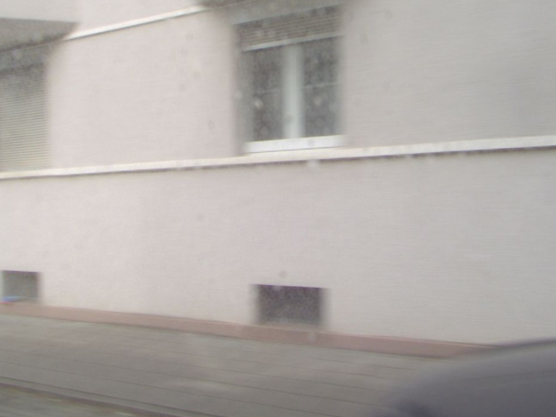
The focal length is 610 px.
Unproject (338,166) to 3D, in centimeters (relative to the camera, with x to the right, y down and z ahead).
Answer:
(58, -39, 586)

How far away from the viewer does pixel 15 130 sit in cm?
820

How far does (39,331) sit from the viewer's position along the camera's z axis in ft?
22.9

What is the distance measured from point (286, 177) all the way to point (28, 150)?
398 centimetres

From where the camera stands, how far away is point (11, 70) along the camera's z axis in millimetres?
8202

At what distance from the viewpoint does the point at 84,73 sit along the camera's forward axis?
7.43m

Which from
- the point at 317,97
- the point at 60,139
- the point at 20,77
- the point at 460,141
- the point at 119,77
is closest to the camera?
the point at 460,141

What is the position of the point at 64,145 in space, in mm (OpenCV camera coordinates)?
(-2690, -763, 7575)

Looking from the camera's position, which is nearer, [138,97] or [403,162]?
[403,162]

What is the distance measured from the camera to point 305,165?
6.04 m

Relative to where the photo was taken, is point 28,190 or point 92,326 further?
point 28,190

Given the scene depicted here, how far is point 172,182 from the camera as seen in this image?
678 centimetres

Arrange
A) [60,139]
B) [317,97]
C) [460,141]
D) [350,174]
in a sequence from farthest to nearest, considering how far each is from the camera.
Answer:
[60,139] → [317,97] → [350,174] → [460,141]

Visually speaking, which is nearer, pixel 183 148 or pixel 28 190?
pixel 183 148

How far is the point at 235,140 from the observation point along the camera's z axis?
6.39 meters

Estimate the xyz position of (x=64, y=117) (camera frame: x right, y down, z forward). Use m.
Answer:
(-2.68, -1.10, 7.56)

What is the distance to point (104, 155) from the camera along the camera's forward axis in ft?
23.9

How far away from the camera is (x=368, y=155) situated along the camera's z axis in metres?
5.68

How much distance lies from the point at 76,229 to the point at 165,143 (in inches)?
66.4

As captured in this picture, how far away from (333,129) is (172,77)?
73.8 inches

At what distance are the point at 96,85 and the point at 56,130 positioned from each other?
0.85 meters

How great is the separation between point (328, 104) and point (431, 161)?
152 centimetres

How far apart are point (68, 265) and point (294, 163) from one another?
3.35m
